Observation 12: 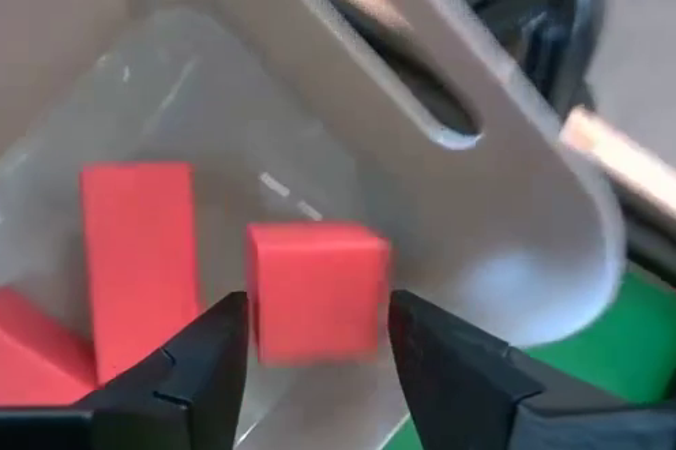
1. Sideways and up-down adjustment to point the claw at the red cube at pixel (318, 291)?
Left by 0.4 cm and up by 0.8 cm
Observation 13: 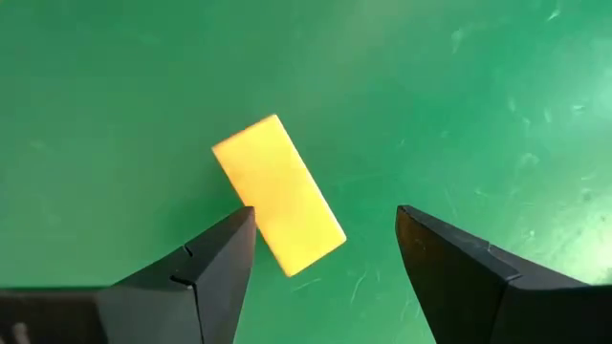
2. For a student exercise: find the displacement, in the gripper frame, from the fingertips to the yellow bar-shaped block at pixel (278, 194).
Left by 2.0 cm, up by 0.5 cm and forward by 1.2 cm
